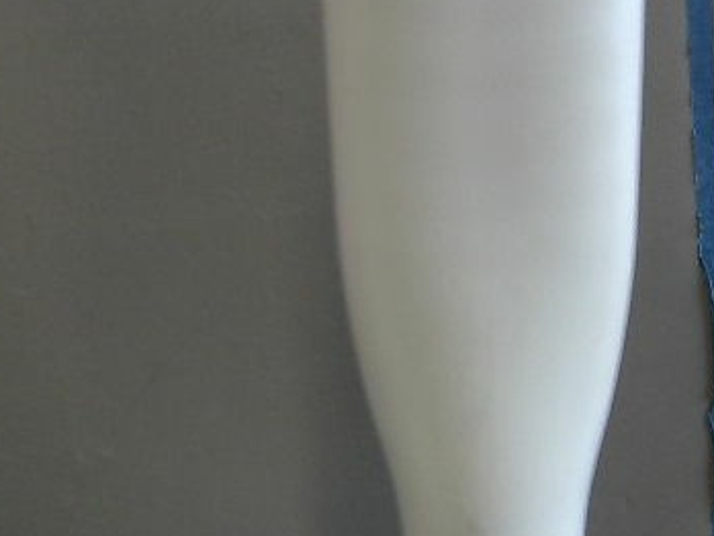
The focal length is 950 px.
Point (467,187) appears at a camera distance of 11 centimetres.
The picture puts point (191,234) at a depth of 39 centimetres.
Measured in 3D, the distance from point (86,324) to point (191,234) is 6 centimetres.
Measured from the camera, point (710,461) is 39 centimetres away.
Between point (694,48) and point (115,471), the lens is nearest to point (694,48).
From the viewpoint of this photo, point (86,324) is 40 centimetres away.
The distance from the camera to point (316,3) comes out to 37 centimetres.
